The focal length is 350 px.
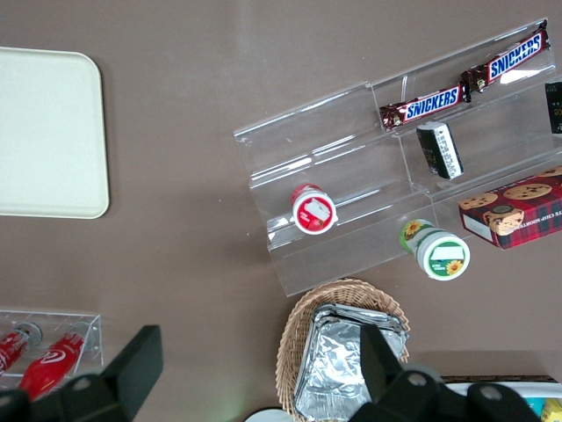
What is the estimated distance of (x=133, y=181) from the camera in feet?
1.85

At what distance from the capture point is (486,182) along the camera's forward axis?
21.38 inches

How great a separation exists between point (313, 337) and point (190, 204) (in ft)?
0.96

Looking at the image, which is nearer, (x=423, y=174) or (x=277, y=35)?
(x=277, y=35)

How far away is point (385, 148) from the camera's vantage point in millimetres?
561

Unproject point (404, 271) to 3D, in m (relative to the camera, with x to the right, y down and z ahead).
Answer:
(0.208, 0.111, 0.617)

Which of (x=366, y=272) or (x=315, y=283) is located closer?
(x=315, y=283)

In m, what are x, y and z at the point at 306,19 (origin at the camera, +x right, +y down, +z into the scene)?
(0.030, -0.276, 0.513)

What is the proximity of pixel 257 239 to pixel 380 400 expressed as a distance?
1.671 feet

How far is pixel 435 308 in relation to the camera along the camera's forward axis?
0.64 m

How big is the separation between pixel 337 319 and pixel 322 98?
1.140 ft

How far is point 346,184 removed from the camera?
575 mm

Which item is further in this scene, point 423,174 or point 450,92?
point 423,174

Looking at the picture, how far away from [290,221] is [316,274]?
109mm

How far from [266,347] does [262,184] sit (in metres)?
0.31

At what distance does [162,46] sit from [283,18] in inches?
7.13

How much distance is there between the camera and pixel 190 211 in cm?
58.1

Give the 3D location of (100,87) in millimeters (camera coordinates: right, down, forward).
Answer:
(-278, -181, 525)

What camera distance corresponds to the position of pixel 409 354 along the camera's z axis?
2.213ft

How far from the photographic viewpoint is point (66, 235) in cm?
58.5

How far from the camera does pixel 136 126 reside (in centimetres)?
54.4

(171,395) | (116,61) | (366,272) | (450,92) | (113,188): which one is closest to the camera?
(450,92)

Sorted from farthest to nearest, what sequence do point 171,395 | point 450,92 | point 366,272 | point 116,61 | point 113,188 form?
point 171,395 → point 366,272 → point 113,188 → point 116,61 → point 450,92
